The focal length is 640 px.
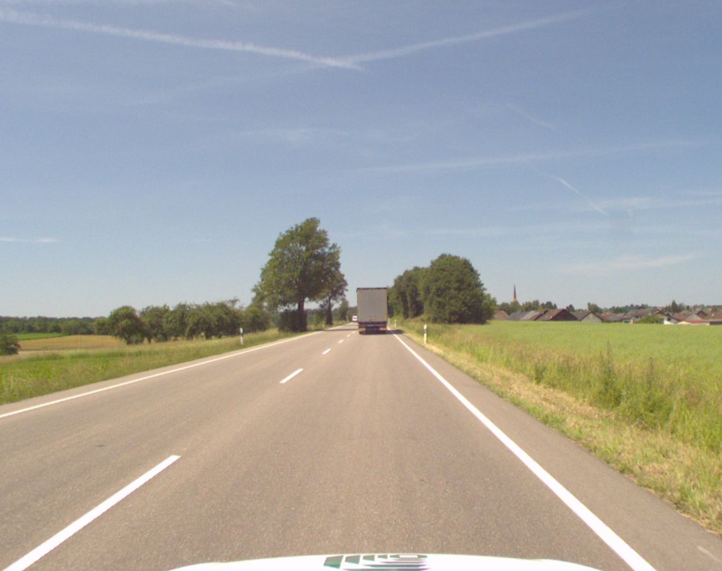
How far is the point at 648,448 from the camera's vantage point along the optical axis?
7201 millimetres

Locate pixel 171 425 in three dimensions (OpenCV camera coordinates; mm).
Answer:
(-2769, 2022, 9255)

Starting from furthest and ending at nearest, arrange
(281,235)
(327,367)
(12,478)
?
(281,235)
(327,367)
(12,478)

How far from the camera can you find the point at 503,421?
29.8 feet

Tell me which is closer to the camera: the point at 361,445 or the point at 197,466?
the point at 197,466

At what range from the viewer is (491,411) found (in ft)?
33.0

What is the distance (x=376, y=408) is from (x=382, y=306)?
140ft

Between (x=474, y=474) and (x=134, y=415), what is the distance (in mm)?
6275

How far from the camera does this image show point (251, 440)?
793cm

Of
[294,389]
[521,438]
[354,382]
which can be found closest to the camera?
[521,438]

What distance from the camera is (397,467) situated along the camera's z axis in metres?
6.30

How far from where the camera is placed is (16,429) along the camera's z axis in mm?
9104

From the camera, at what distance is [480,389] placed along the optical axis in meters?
13.0

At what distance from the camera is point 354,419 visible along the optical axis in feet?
30.9

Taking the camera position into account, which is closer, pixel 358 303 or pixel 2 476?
pixel 2 476

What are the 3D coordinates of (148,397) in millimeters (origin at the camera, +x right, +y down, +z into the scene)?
(-4296, 2235, 12859)

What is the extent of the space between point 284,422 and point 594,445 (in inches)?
173

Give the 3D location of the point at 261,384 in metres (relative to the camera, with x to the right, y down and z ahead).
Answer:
(-2.34, 2.30, 14.97)

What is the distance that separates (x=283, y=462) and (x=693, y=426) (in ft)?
18.5

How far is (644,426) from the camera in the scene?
32.9 feet

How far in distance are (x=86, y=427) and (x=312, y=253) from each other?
213ft

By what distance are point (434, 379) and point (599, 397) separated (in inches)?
172

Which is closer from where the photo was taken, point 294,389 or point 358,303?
point 294,389
